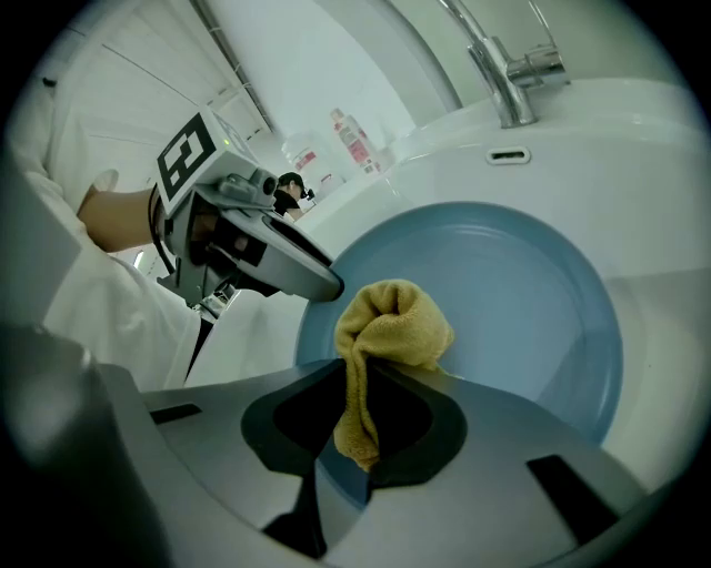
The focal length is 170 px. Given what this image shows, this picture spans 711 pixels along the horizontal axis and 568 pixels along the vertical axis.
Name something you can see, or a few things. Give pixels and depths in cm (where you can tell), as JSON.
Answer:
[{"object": "blue plate", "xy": [522, 300]}, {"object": "yellow cloth", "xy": [389, 328], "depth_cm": 9.7}]

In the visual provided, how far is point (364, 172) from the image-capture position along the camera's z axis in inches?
17.11

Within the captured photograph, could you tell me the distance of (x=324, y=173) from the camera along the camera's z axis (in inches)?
50.63

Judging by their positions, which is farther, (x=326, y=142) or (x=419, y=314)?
(x=326, y=142)

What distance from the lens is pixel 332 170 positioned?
1.281m

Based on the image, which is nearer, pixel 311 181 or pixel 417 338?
pixel 417 338

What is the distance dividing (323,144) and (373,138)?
0.913m

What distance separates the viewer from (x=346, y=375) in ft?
0.322

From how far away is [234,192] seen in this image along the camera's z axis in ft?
0.335

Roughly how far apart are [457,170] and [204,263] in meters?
0.318

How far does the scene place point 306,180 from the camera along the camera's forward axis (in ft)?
4.281

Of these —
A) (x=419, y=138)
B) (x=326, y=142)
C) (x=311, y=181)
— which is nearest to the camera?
(x=419, y=138)

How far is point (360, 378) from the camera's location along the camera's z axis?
98 millimetres

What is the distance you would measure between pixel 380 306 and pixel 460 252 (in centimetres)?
8.5

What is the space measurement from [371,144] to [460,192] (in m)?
0.311

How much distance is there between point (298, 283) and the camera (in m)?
0.119

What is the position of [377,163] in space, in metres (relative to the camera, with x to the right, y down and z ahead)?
(0.055, -0.319, 0.403)

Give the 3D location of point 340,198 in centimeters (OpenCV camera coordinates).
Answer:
(-4.6, -22.9, 43.8)
